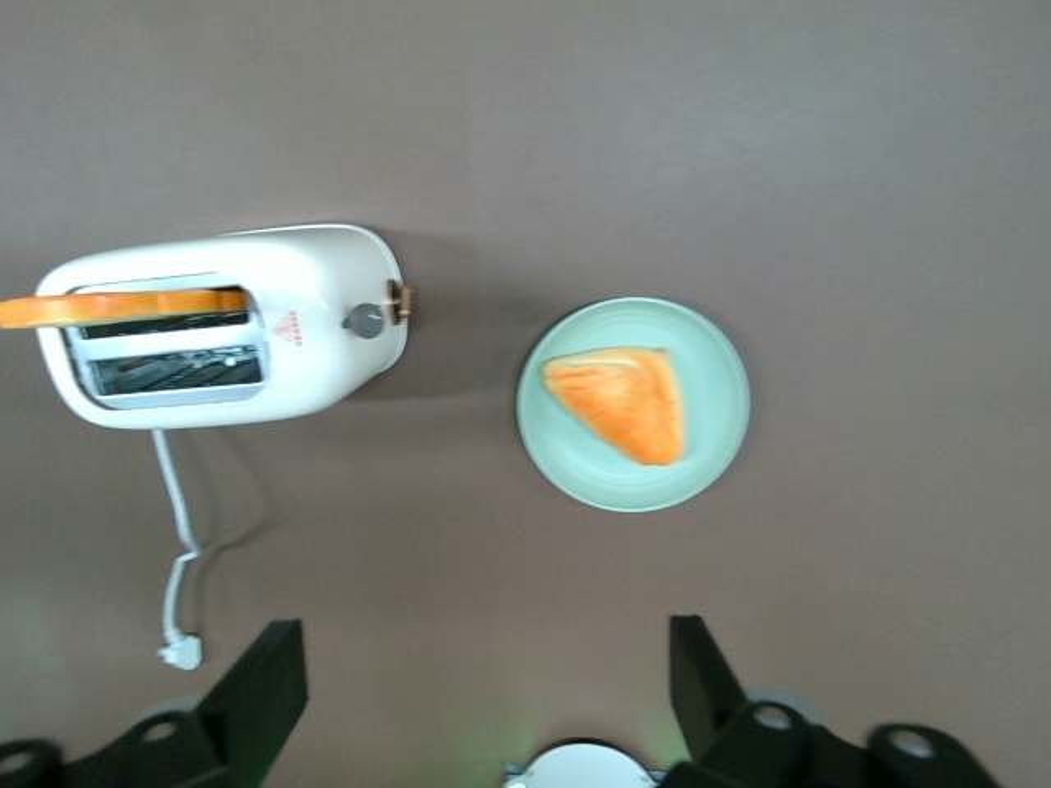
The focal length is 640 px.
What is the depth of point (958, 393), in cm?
55.6
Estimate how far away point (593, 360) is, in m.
0.555
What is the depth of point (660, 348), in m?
0.563
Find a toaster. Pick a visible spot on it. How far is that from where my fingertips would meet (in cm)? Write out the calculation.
Where the fingertips would meet: at (492, 613), depth: about 15.5 cm
Toaster: at (319, 327), depth: about 42.2 cm
Ahead = object depth - fingertip depth = 42.2 - 15.5 = 26.7 cm
Right of the fingertips: about -13.2 cm
Down from the fingertips: about -9.9 cm
Distance = sqrt(ahead^2 + right^2 + down^2) = sqrt(26.7^2 + (-13.2)^2 + (-9.9)^2) = 31.4 cm
